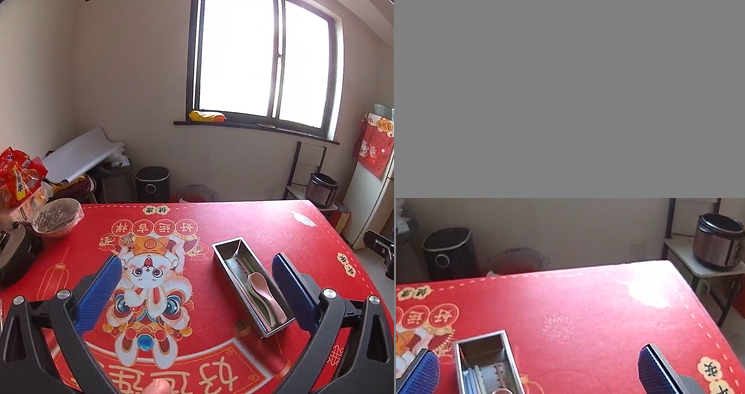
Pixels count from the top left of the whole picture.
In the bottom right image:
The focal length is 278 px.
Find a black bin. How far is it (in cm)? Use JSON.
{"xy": [449, 253], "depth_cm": 119.0}
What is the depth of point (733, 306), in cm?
152.0
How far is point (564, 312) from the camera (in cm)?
58.0
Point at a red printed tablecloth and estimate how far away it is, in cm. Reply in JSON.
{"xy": [586, 305], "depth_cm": 59.3}
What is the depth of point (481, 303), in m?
0.628
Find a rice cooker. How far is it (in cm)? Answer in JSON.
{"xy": [721, 242], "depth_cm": 105.6}
